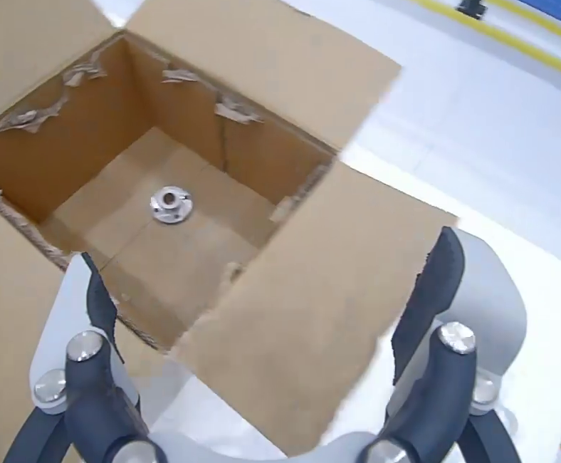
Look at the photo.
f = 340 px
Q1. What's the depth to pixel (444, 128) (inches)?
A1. About 52.9 inches

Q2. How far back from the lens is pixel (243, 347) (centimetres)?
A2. About 25.4 centimetres

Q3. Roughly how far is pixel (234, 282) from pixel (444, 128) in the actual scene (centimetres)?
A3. About 134.9 centimetres

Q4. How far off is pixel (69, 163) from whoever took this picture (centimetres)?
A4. About 42.4 centimetres

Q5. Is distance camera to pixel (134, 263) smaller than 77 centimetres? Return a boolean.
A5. True

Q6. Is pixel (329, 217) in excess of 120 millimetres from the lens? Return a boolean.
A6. True

